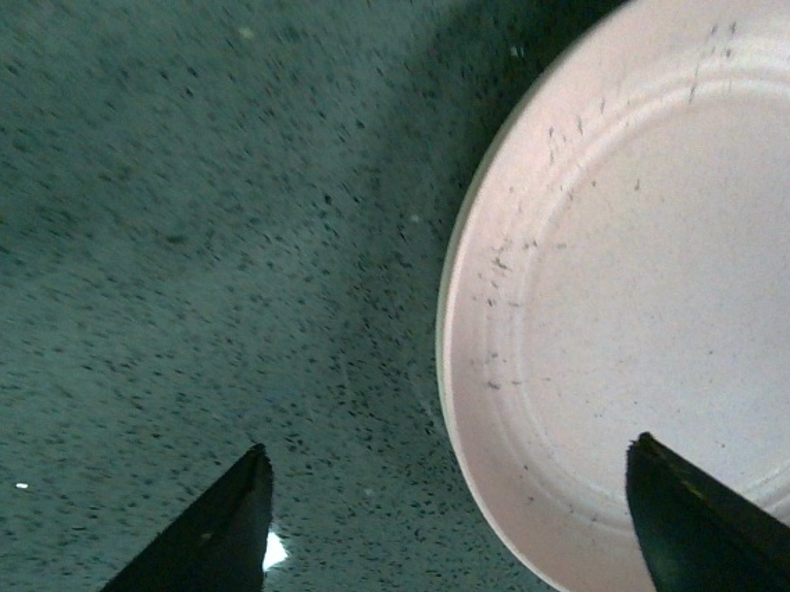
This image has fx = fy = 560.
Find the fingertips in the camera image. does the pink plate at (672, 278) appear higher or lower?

higher

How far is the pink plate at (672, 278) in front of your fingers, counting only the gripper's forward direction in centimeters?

11.0cm

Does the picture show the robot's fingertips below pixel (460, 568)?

no

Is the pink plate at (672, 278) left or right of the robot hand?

right

